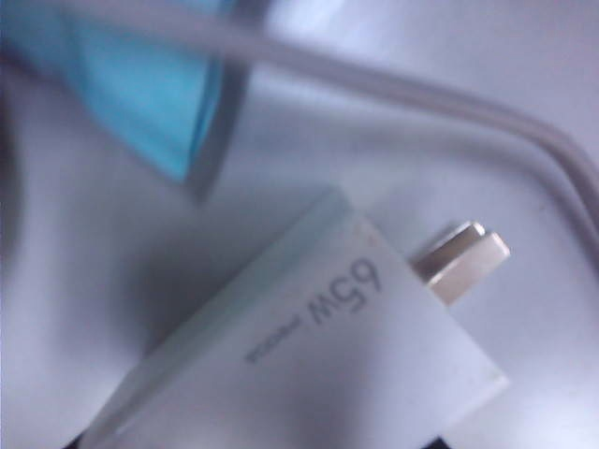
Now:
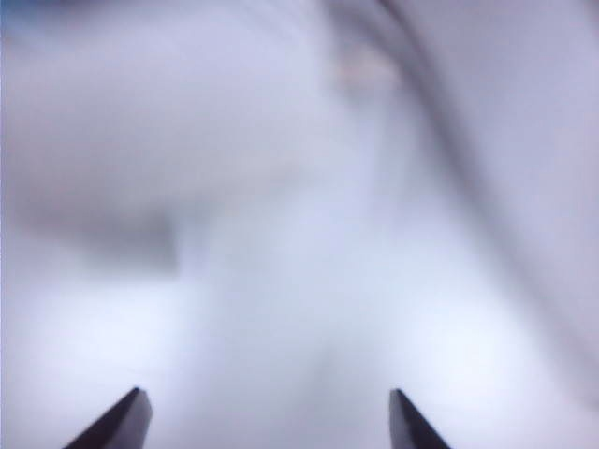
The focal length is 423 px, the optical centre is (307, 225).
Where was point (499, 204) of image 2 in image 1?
out of view
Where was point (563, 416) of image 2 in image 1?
out of view
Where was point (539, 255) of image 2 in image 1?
out of view
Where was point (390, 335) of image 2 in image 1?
out of view
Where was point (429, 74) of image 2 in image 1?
out of view
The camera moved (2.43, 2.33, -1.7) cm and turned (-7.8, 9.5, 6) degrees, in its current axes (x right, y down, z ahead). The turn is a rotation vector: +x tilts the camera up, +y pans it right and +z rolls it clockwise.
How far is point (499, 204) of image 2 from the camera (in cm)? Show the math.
Match in image 1: out of view, so can't triangulate
Depth by eye ~ 15.2 cm
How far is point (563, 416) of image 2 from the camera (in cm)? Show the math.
Match in image 1: out of view, so can't triangulate
Depth by eye ~ 20.5 cm
